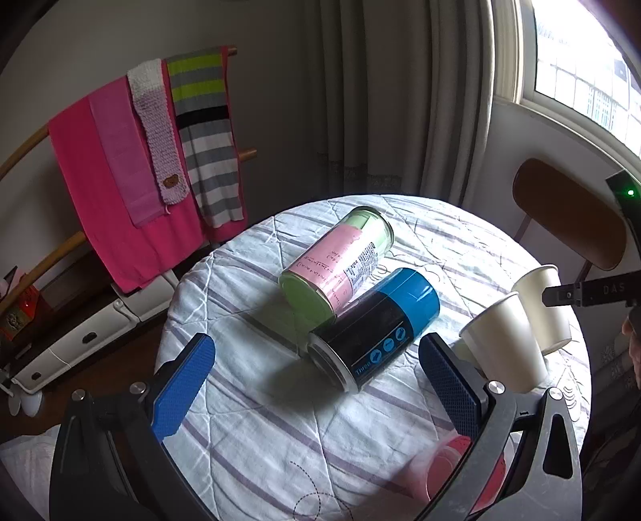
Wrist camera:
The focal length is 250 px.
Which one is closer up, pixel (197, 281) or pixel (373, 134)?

pixel (197, 281)

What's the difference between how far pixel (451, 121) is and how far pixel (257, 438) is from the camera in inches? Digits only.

17.0

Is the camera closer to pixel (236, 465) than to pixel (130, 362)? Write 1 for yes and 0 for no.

1

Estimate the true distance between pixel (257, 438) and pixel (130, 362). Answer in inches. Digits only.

48.2

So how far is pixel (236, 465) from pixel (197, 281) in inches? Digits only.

9.0

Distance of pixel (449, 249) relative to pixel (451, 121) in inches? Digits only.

22.4

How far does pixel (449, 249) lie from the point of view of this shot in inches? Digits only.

12.3

